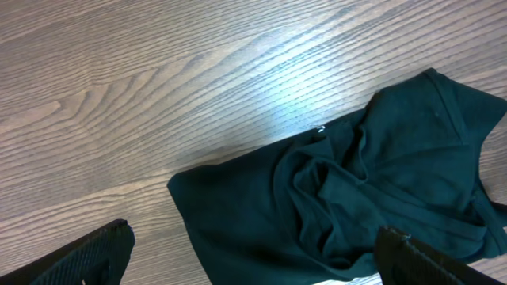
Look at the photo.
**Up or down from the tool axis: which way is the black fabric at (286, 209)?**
It's down.

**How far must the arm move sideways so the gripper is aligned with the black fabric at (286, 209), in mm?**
I'd say 33 mm to the right.

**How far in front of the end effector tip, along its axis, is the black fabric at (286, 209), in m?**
0.136 m forward.

